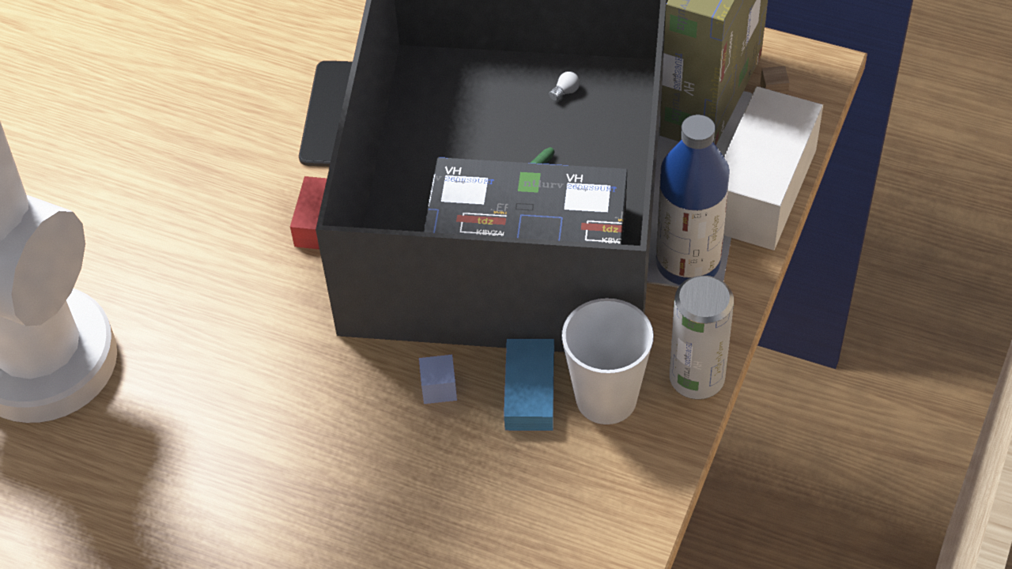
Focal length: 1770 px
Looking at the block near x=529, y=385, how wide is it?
0.04 metres

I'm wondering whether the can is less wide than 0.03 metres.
no

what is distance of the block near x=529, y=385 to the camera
1.67 metres

